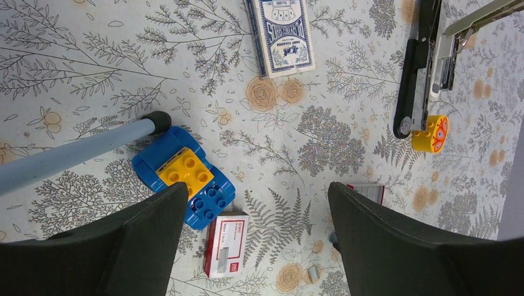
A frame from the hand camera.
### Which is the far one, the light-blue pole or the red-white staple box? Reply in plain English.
The more distant is the red-white staple box.

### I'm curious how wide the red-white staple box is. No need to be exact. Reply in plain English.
That'd be about 40 millimeters.

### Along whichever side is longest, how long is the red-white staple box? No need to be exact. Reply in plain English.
It comes to about 70 millimeters.

